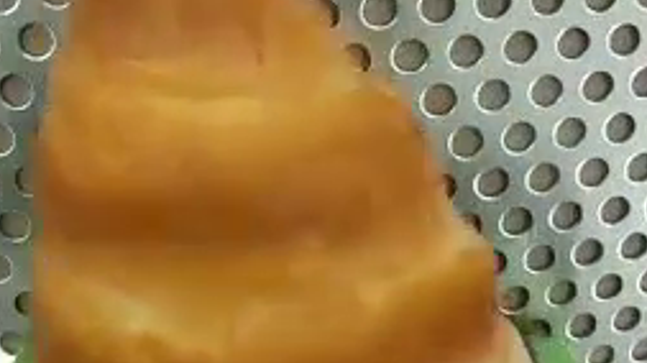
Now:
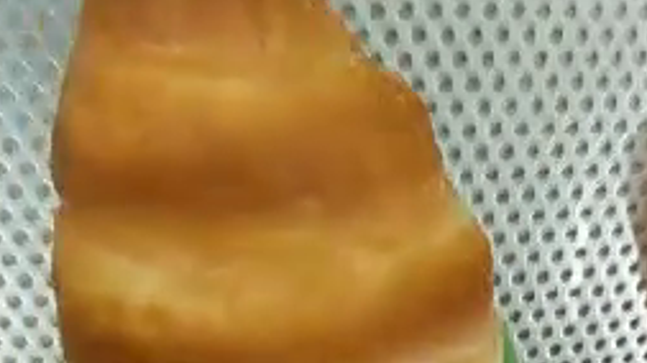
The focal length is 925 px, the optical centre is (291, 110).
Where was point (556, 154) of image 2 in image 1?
out of view
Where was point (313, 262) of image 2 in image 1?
moved
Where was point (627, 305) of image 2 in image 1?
out of view
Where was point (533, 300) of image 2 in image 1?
out of view
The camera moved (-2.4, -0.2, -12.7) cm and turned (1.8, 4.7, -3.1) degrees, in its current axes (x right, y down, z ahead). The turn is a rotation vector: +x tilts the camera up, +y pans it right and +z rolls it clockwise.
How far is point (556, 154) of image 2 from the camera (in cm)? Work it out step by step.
Match in image 1: out of view, so can't triangulate
Depth by eye ≈ 26.9 cm
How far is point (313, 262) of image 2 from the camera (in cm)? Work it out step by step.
Match in image 1: it moved, so can't triangulate
Depth by eye ≈ 9.2 cm
